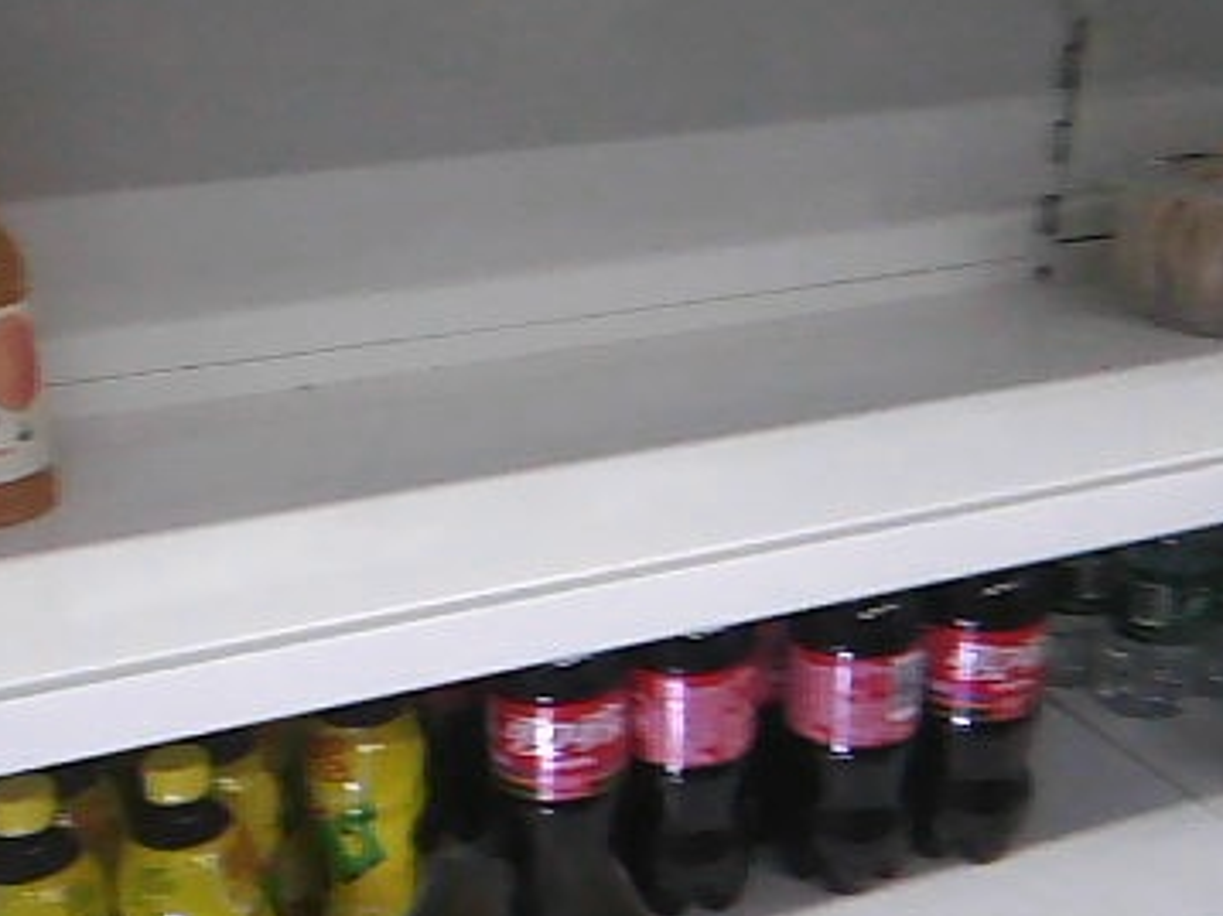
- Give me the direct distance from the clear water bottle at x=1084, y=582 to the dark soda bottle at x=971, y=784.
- ~24.4 cm
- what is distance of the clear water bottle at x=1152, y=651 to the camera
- Maybe 119.3 cm.
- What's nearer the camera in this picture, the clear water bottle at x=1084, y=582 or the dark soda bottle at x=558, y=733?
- Should be the dark soda bottle.
